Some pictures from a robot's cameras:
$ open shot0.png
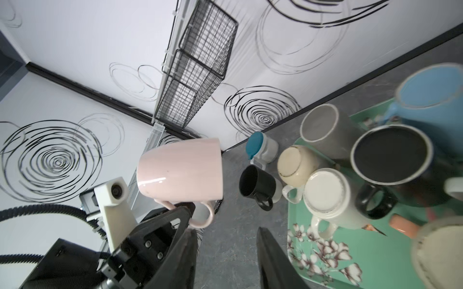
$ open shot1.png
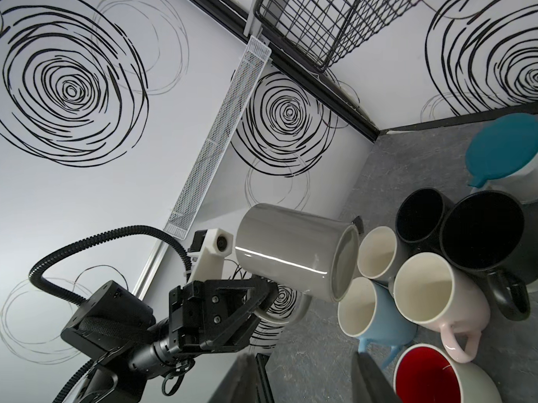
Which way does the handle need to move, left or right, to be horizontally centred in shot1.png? left
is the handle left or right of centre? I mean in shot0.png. right
